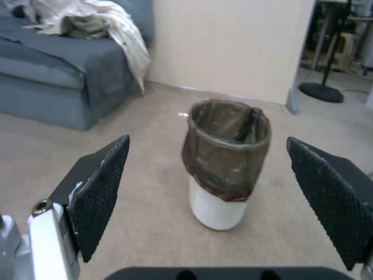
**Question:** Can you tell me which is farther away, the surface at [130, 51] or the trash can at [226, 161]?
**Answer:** The surface at [130, 51], by depth.

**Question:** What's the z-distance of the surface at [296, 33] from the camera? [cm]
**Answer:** 131.8 centimeters from the camera.

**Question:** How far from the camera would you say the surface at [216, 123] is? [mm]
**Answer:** About 662 millimeters from the camera.

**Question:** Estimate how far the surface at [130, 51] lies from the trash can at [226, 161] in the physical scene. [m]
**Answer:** 0.879 meters

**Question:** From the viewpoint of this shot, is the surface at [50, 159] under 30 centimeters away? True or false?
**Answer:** False

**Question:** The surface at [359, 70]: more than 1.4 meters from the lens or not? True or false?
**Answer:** True

